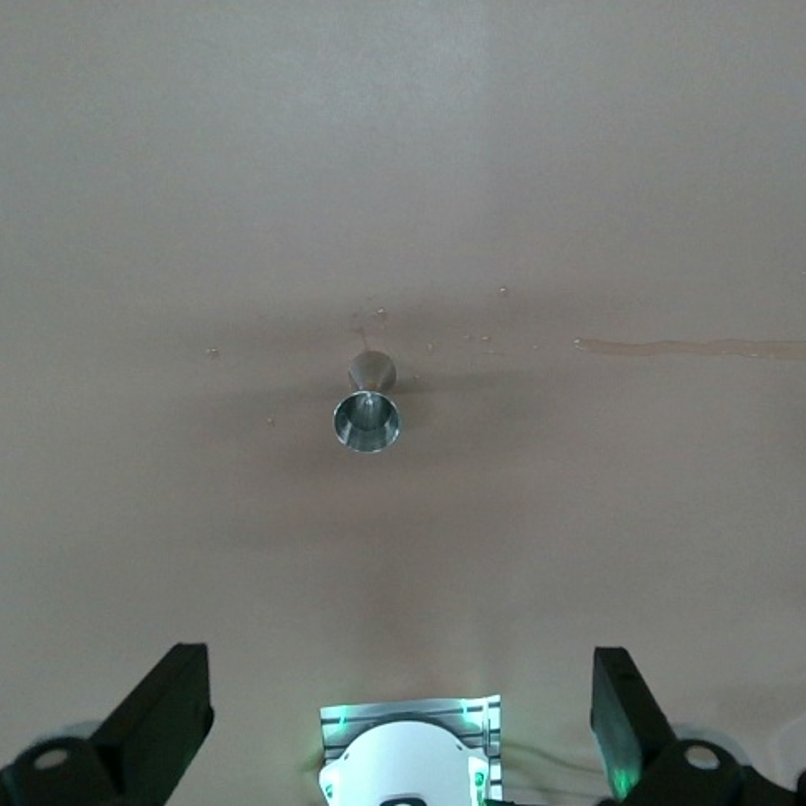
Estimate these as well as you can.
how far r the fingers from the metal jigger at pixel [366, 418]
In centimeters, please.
About 32.8cm.
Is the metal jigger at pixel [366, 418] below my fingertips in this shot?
No.
